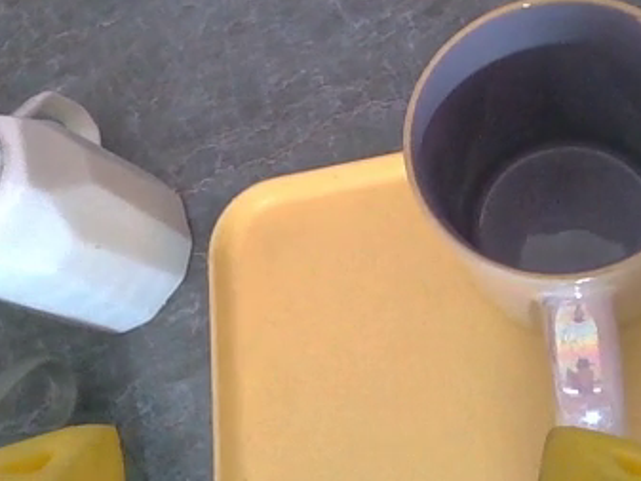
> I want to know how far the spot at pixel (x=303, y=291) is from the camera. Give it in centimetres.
34.3 centimeters
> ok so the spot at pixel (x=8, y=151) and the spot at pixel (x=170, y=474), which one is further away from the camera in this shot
The spot at pixel (x=170, y=474)
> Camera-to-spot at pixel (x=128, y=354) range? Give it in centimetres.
36.9 centimeters
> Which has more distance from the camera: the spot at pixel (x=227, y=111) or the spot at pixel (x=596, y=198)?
The spot at pixel (x=227, y=111)
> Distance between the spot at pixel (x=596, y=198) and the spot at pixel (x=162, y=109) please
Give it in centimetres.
23.0 centimeters
